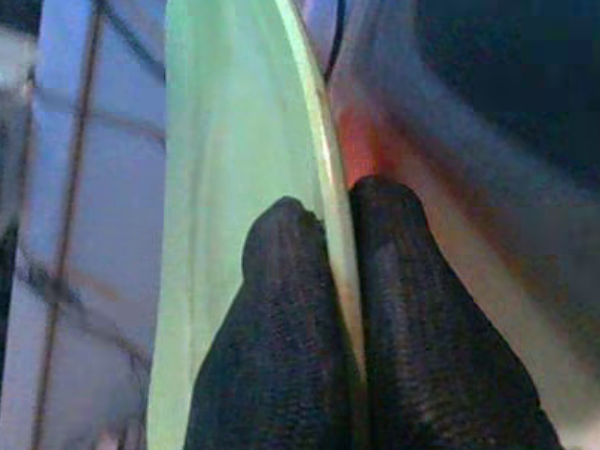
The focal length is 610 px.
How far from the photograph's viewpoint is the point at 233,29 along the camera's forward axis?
0.17 m

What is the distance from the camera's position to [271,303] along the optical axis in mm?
70

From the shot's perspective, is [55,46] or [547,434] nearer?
[547,434]

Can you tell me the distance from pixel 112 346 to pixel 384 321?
0.63 metres

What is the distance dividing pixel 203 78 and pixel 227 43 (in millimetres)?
25

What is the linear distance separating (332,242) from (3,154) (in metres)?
0.47

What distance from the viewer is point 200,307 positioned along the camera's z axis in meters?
0.22

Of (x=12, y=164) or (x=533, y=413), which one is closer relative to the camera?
(x=533, y=413)

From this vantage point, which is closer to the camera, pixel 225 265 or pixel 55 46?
pixel 225 265

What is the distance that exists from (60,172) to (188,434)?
1.668ft

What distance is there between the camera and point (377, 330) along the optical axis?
6.9 centimetres

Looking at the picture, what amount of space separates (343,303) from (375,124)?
0.34 m

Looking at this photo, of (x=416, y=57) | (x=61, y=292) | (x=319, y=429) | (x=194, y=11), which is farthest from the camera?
(x=61, y=292)

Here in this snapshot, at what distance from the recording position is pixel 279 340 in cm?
6.5

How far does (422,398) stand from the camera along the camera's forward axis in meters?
0.06

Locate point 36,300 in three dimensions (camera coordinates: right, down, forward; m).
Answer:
(-0.259, 0.074, 0.592)

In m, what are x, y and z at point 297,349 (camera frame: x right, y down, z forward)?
(0.000, 0.013, 0.064)

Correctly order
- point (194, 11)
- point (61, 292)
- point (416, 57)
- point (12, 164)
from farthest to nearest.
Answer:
point (61, 292) > point (12, 164) > point (416, 57) > point (194, 11)

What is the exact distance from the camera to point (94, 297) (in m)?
0.61

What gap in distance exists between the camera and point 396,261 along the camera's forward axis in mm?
73

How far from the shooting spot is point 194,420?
64 millimetres

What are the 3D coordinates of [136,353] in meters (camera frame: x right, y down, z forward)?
(-0.177, 0.139, 0.658)

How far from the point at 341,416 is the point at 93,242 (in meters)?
0.56
